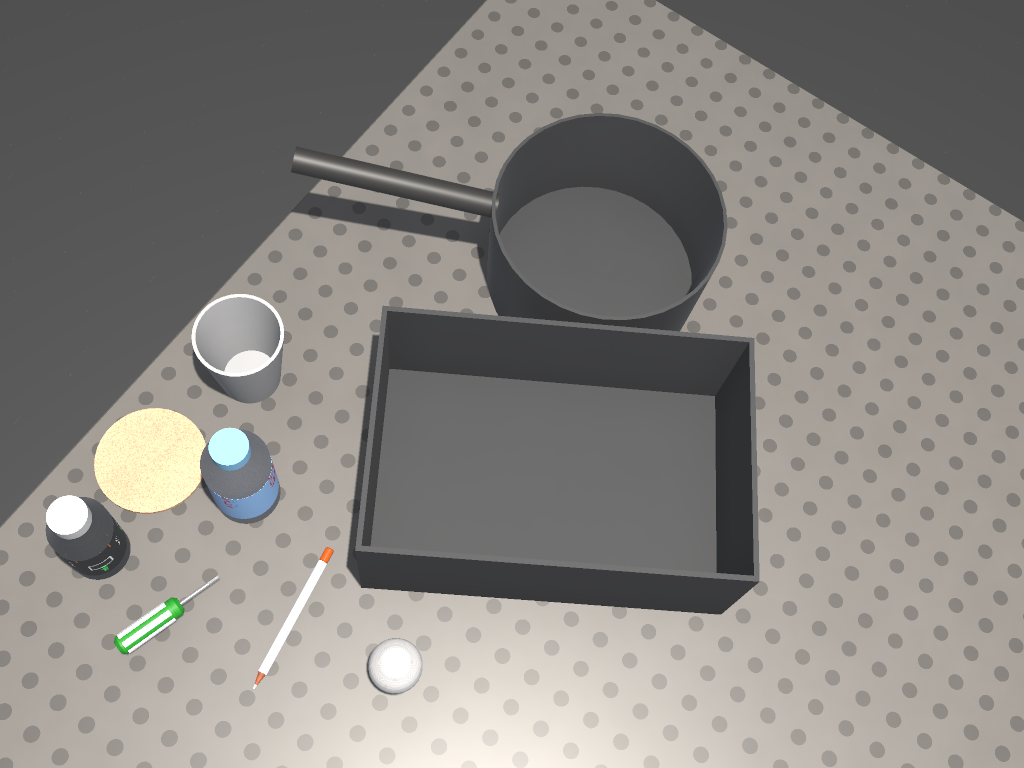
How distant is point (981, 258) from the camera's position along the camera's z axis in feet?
3.793

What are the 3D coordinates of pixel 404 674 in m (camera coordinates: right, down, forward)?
(-0.083, 0.224, 0.925)

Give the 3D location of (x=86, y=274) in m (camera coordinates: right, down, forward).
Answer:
(-0.706, -0.182, 1.992)

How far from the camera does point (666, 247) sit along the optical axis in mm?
1129

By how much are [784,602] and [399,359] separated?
15.24 inches

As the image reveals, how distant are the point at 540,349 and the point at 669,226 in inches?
8.63

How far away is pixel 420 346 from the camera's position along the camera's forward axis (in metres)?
1.012

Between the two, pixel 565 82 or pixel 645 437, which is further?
pixel 565 82

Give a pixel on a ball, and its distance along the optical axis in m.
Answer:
(395, 665), 0.924 m

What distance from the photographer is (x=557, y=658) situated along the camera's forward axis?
3.208 feet

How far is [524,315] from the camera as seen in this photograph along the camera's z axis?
3.375 feet

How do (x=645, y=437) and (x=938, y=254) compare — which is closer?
(x=645, y=437)

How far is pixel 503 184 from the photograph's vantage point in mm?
1038

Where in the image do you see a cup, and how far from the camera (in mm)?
(241, 345), 1045 mm

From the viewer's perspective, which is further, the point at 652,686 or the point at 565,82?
the point at 565,82

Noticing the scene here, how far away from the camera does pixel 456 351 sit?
101.8 cm

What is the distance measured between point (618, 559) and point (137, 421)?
1.394 ft

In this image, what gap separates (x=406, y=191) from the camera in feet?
3.256

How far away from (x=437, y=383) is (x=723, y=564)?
11.46 inches
